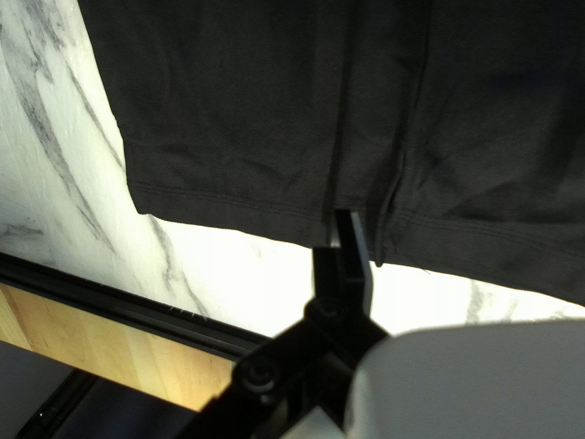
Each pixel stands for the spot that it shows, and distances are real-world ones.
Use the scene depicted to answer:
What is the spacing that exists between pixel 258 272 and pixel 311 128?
10.7 centimetres

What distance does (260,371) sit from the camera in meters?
0.091

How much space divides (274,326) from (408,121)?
0.170 metres

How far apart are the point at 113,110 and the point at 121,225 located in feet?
0.285

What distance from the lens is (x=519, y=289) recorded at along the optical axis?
21.0cm

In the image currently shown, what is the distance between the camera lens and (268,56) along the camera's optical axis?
0.186 m

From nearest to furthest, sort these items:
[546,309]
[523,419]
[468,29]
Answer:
1. [523,419]
2. [468,29]
3. [546,309]

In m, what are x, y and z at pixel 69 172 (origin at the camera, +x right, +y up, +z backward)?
(-0.138, 0.029, -0.273)

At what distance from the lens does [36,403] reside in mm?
620

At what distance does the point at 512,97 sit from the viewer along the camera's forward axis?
16.5 cm

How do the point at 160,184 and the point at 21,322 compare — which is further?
the point at 21,322

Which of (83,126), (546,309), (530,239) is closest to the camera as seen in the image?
(530,239)

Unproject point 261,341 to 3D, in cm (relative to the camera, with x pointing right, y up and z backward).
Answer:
(-2.2, -8.5, -30.5)

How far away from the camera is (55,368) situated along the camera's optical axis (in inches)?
25.17

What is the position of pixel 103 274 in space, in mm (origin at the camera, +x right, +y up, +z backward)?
(-140, -41, -325)

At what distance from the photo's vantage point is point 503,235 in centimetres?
19.7

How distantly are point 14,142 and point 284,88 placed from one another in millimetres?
186

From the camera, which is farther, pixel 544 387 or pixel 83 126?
pixel 83 126

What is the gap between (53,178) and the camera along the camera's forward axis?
0.281 metres

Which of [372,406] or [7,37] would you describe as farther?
[7,37]

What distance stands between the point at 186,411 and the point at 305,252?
0.525 meters

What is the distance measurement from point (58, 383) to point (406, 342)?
2.378 feet

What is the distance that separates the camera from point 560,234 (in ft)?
0.617
